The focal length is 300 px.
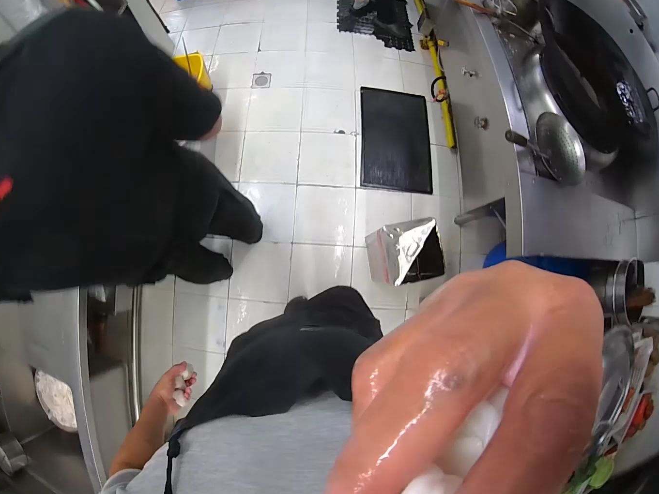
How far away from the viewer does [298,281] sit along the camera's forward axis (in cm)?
138.6

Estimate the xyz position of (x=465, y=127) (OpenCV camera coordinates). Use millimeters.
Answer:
(567, -467, 1041)

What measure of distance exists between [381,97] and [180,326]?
1.653 m

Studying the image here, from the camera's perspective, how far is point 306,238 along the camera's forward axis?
143.4 cm

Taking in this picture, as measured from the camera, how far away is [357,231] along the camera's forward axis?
1.451 metres

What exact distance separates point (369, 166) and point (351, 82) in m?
0.528

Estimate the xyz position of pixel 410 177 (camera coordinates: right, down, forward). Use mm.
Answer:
(433, -360, 1496)

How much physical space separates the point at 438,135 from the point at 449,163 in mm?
173

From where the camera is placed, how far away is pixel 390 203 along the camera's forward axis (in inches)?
57.63

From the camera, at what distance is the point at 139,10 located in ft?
2.842

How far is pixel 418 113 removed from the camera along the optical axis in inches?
59.46

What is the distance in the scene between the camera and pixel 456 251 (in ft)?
4.914

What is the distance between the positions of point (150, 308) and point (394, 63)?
1.969 m

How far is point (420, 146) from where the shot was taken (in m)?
1.500

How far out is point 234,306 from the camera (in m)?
1.383

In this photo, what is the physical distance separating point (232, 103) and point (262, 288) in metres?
1.031

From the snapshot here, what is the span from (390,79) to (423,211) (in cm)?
79.3

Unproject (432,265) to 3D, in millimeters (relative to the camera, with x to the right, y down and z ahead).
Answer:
(412, 74, 1129)
